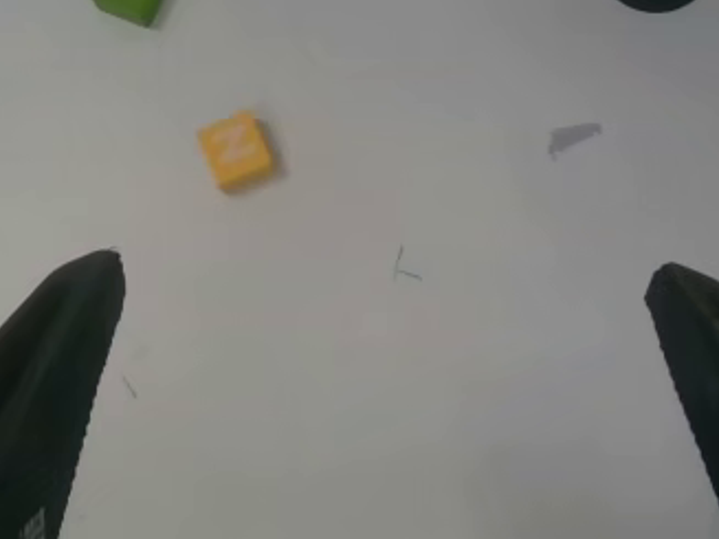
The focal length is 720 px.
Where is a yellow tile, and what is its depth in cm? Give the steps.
Location: (234, 141)
Edges: (223, 122), (251, 184)
Apparent span = sqrt((251 - 223)^2 + (184 - 122)^2) = 68 px
True span ≈ 3.3 cm
Depth = focal length * true span / apparent span = 720 * 3.3 / 68 = 34.9 cm
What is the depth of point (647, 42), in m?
0.36
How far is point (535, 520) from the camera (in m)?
0.34
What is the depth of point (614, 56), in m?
0.36
